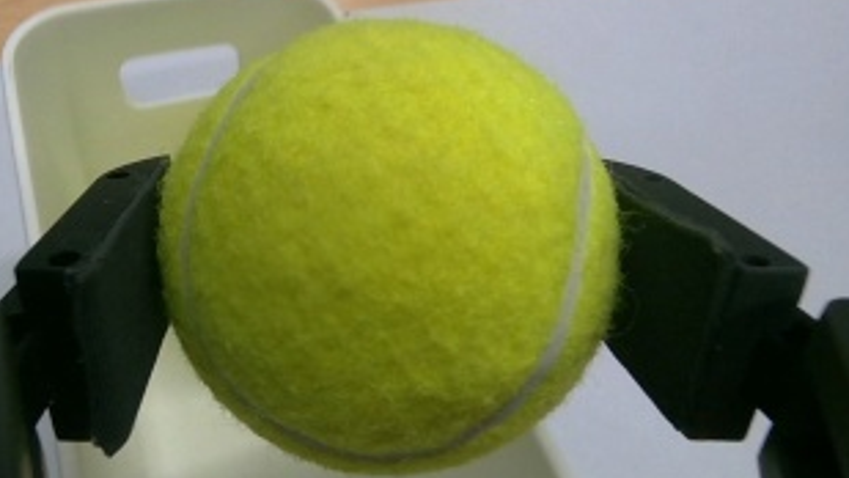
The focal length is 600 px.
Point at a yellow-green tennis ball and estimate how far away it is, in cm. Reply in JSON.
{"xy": [388, 243], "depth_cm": 7.6}
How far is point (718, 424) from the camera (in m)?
0.082
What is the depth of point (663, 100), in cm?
32.2
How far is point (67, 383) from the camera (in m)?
0.079
